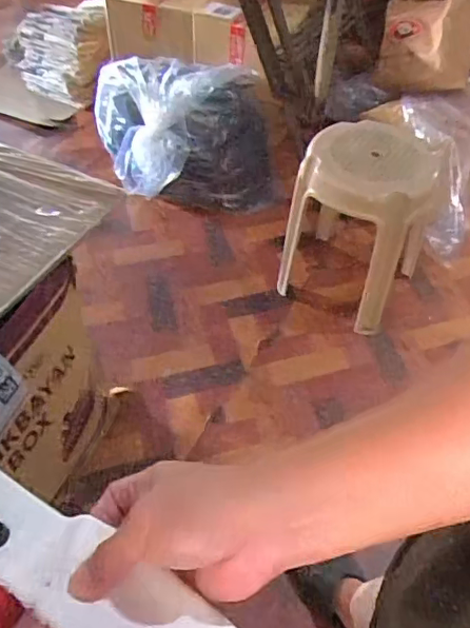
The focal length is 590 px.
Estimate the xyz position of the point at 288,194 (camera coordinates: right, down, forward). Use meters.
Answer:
(0.172, -0.387, 1.881)

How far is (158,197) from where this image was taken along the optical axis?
182.7 cm

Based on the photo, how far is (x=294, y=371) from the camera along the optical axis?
1.497 m

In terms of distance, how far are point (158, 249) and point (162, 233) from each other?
10.8cm

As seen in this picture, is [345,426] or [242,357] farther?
[242,357]

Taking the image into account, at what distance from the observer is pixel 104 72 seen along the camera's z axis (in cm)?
171.3

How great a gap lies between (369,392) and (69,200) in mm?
827

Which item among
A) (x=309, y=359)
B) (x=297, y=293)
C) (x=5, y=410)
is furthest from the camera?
(x=297, y=293)

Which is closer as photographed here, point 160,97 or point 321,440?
point 321,440

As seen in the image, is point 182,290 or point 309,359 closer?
point 309,359

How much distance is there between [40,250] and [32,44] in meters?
1.475

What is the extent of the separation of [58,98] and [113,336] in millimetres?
1200

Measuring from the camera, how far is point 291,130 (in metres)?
1.906

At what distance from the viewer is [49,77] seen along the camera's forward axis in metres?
2.234

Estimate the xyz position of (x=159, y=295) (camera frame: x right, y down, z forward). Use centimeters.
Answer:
(-21.3, -5.3, 167.7)

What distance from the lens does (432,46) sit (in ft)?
5.654

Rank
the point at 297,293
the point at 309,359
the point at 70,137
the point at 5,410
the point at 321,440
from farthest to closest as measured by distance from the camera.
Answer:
1. the point at 70,137
2. the point at 297,293
3. the point at 309,359
4. the point at 5,410
5. the point at 321,440

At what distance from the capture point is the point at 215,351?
1.543 metres

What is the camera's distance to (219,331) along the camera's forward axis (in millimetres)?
1600

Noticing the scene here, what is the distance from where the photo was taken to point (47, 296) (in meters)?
1.018

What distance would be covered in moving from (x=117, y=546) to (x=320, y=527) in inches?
4.46

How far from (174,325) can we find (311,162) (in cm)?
56.9

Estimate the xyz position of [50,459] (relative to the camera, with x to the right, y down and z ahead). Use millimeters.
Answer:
(-401, 316, 1308)
